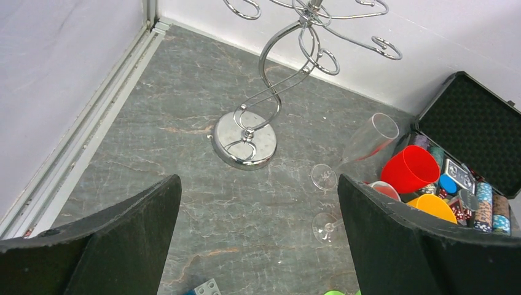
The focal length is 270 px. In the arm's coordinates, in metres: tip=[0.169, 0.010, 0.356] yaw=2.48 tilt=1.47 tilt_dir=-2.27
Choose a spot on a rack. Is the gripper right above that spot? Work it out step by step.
Rack: at (244, 137)
Where the gripper would land: (194, 273)
Offset right in the picture: about 0.069 m
Offset up in the picture: about 0.264 m
Picture right, in the arm's axes = (cos(yaw), sin(yaw)) = (cos(2.48), sin(2.48)) = (-0.789, 0.614)
Picture up, in the arm's axes = (-sin(yaw), cos(yaw)) = (-0.614, -0.789)
Move = offset right * picture right + offset up * picture up = 0.069 * (-0.789, 0.614) + 0.264 * (-0.614, -0.789) = (-0.217, -0.166) m
Target = tip + move = (0.169, 0.010) + (-0.217, -0.166) = (-0.048, -0.156) m
Length of the move = sqrt((-0.217)^2 + (-0.166)^2) = 0.273 m
Lined up (within 0.02 m)? 0.273 >= 0.02, so no
